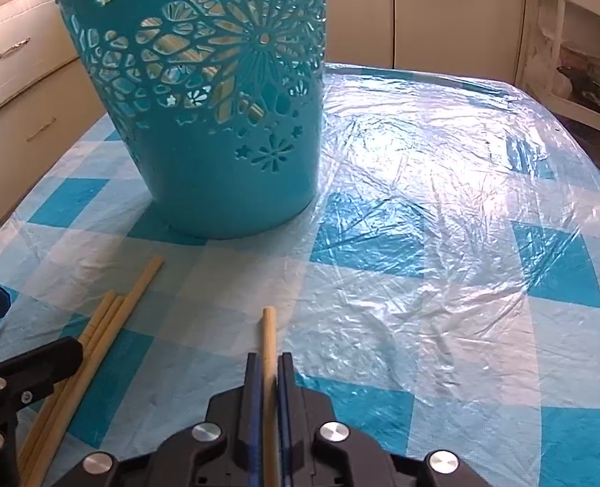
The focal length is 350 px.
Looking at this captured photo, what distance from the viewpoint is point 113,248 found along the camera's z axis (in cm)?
18.2

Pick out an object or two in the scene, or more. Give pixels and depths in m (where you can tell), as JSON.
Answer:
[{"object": "white open shelf", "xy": [599, 72]}, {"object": "turquoise cut-out basket", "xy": [215, 156], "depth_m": 0.143}, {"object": "single chopstick", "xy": [270, 331], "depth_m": 0.135}]

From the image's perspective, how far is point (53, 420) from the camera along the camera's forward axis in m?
0.10

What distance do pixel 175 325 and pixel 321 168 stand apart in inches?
5.31

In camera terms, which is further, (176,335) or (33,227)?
(33,227)

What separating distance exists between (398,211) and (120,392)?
6.51 inches

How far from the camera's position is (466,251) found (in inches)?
6.47

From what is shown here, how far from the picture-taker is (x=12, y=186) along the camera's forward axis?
87.0 cm

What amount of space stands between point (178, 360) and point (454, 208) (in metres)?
0.17

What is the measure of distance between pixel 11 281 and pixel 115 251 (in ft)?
0.28

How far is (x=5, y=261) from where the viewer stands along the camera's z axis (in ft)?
0.60

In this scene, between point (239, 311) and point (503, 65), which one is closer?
point (239, 311)

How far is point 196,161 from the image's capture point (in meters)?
0.14

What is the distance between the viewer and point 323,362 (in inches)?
5.03

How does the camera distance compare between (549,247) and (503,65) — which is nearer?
(549,247)

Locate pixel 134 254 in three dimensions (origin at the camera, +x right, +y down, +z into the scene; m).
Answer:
(-0.091, 0.005, 0.178)

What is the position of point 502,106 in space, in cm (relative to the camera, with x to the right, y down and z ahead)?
(20.5, -14.2, 28.9)

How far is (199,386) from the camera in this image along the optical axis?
0.12 metres
